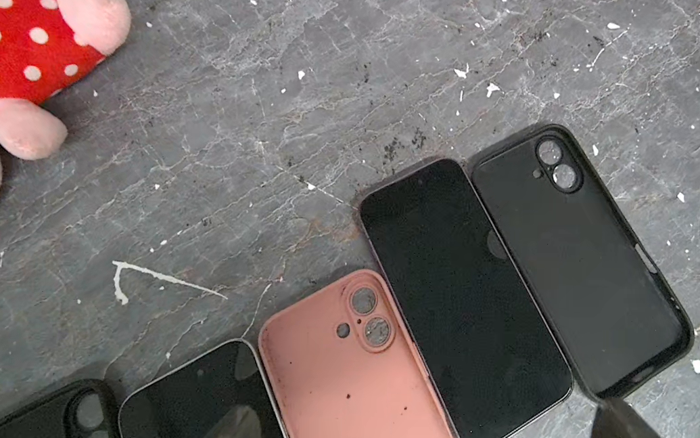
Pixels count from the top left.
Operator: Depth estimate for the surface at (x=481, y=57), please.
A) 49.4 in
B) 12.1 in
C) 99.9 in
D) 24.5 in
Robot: B
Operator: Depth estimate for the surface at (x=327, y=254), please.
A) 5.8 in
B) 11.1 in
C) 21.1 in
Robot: B
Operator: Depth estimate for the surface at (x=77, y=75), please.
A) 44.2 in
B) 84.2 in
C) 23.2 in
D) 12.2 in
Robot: D
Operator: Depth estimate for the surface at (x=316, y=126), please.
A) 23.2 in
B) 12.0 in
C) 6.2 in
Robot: B
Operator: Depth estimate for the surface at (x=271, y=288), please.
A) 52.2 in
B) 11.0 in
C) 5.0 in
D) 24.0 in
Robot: B
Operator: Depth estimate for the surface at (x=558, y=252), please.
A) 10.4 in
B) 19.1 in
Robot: A
